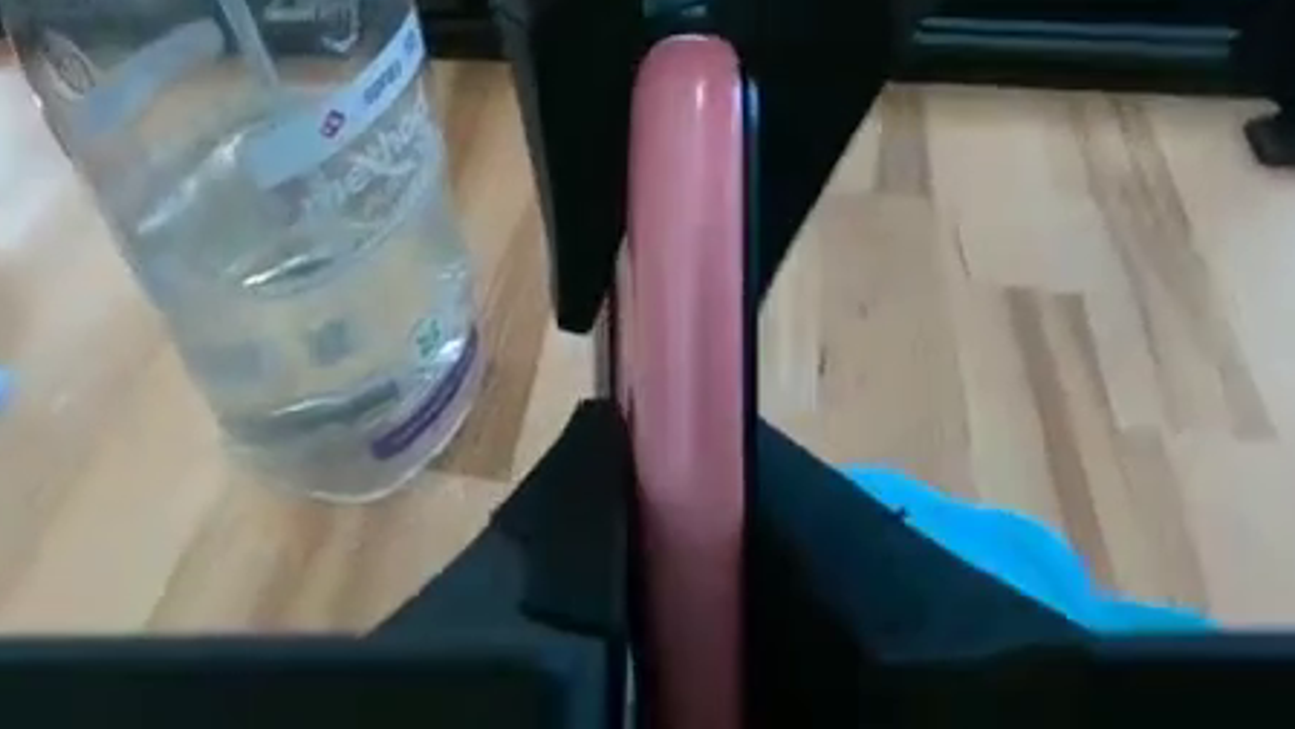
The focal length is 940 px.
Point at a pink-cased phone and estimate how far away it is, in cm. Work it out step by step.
Pixel: (680, 296)
Opposite edges: (628, 420), (744, 420)
Apparent size = 744 - 628 = 116 px
Real size ≈ 1.0 cm
Depth = focal length * real size / apparent size = 940 * 1.0 / 116 = 8.1 cm
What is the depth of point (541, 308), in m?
0.322
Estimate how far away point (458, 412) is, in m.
0.277
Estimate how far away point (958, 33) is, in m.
0.387
